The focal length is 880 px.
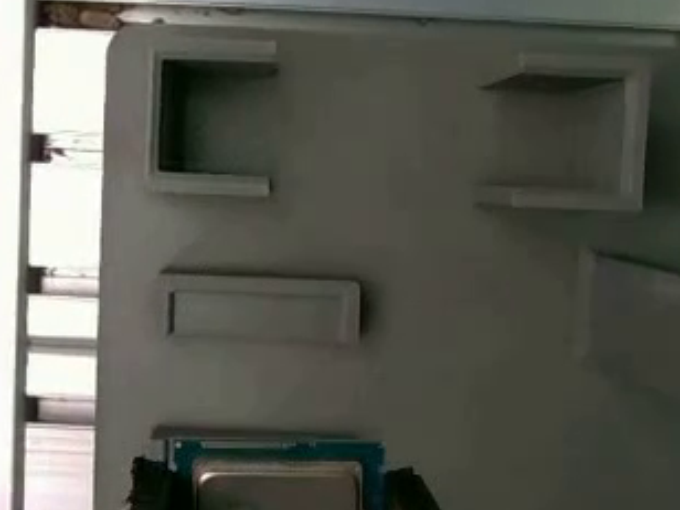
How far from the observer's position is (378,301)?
26.1 centimetres

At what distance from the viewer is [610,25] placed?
26.8cm

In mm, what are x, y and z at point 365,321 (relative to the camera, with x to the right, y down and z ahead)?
(7, 19, 262)

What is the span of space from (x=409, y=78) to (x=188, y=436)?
4.84 inches

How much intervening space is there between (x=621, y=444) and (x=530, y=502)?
0.032m

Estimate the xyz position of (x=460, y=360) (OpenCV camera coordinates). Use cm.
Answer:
(3.5, 3.1, 26.6)

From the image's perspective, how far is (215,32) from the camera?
0.253 m

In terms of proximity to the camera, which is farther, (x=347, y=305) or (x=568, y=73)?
(x=347, y=305)

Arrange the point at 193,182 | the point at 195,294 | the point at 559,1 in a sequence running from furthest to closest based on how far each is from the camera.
1. the point at 559,1
2. the point at 195,294
3. the point at 193,182

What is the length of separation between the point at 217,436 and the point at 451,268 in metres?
0.085

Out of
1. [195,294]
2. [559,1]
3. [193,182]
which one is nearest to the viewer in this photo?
[193,182]

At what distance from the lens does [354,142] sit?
256 mm

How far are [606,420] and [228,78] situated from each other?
0.152m

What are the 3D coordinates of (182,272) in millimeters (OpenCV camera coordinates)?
(-46, 5, 253)

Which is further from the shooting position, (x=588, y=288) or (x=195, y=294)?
(x=588, y=288)

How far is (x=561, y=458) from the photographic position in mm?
273

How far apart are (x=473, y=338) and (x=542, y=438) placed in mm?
37

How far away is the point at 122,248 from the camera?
25.1 cm

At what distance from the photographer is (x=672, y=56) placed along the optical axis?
0.266 metres

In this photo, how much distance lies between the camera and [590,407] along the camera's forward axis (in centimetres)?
27.3

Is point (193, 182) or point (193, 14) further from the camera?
point (193, 14)

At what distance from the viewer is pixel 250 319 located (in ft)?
0.816

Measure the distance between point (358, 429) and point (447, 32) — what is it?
0.121 meters
